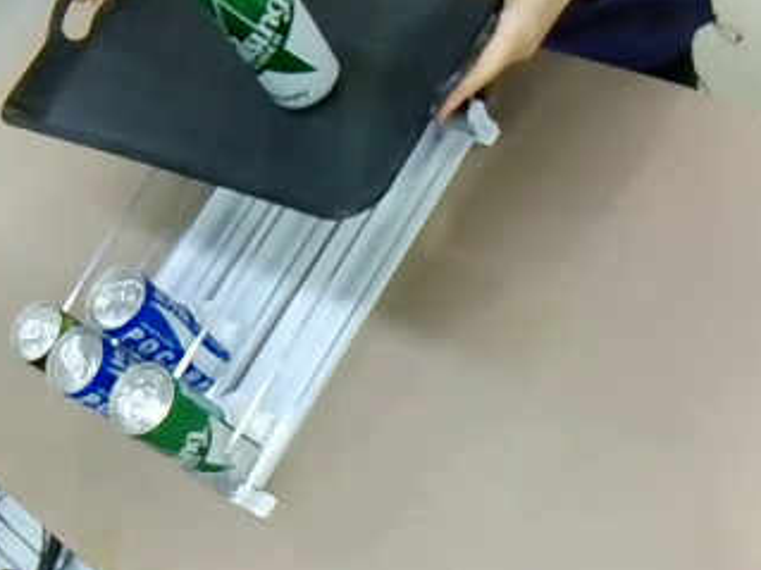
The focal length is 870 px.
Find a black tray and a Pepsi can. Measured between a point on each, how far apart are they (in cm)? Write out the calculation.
Black tray: at (151, 89), depth ≈ 64.9 cm
Pepsi can: at (82, 368), depth ≈ 60.0 cm
Difference in the image plane ≈ 22.2 cm
Depth difference = 64.9 - 60.0 = 4.9 cm
Straight-line distance = sqrt(difference in the image plane^2 + depth difference^2) = sqrt(22.2^2 + 4.9^2) = 22.7 cm
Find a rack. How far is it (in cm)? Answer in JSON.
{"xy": [280, 280], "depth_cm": 73.5}
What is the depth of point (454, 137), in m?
0.73
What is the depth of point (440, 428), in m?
0.64
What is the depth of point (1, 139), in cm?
99.2
